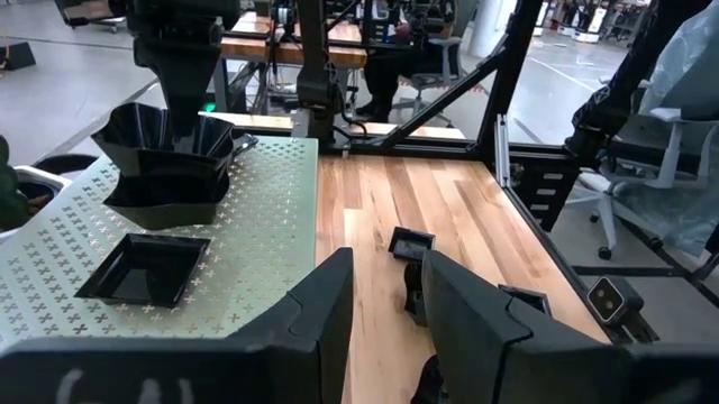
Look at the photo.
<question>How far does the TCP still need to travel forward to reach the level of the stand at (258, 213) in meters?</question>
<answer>around 0.212 m</answer>
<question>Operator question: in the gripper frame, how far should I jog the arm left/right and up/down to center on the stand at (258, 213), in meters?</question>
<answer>0.104 m to the left, 0.065 m down</answer>
